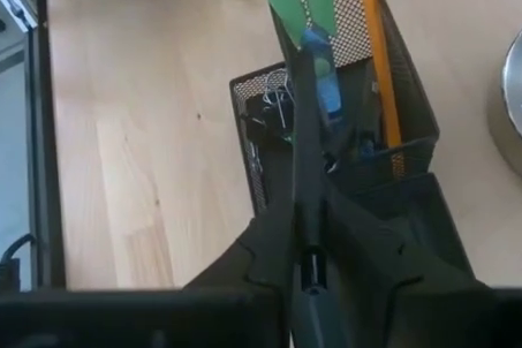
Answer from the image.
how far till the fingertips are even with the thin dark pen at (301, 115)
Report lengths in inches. Roughly 1.4 in.
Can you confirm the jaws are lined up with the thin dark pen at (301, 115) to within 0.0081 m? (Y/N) N.
